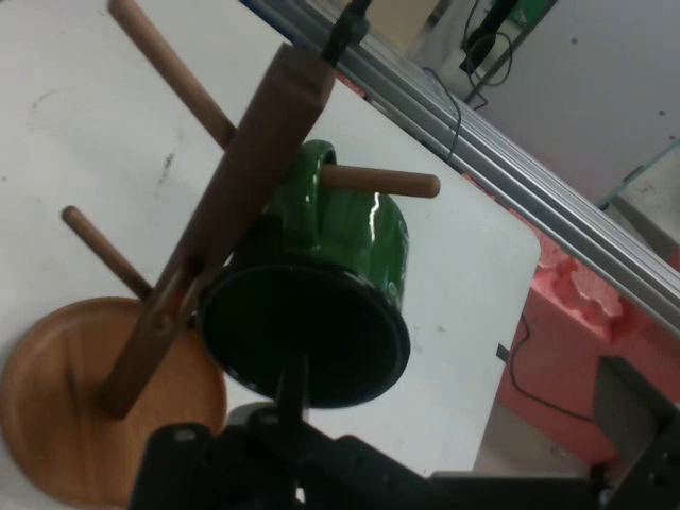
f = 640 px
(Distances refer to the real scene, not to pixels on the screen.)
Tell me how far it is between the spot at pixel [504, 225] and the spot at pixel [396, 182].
0.576 m

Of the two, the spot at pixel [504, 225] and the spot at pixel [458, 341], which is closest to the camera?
the spot at pixel [458, 341]

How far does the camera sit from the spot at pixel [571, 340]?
1.254 m

